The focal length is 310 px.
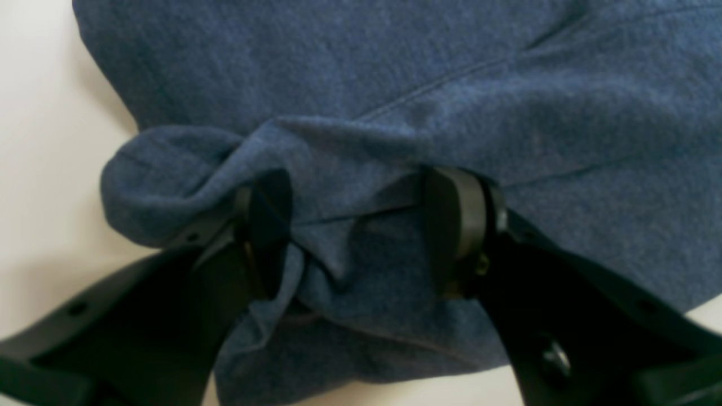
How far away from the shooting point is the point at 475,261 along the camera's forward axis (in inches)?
3.23

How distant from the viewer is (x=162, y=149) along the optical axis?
0.357 ft

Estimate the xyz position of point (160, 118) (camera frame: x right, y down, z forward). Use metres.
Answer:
(-0.078, -0.033, 0.115)

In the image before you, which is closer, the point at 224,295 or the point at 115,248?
the point at 224,295

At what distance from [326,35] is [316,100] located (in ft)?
0.10

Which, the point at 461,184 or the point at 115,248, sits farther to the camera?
the point at 115,248

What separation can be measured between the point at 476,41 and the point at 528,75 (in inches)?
0.94

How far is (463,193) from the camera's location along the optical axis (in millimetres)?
81

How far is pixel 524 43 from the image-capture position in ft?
0.39

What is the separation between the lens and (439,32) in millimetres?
121

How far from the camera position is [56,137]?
14.1cm

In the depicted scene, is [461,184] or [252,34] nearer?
[461,184]

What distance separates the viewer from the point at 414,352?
11.3 centimetres

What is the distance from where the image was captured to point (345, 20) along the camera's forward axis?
0.402 ft

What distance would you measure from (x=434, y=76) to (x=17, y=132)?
0.647 ft

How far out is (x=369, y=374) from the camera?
11.5cm

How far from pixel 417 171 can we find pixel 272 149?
0.05 metres

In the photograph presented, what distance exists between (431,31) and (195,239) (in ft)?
0.37

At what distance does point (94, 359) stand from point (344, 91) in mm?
103

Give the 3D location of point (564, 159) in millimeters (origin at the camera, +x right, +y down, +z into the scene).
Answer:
(71, -17, 109)

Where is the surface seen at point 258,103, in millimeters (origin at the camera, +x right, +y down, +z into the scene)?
(-40, -38, 113)
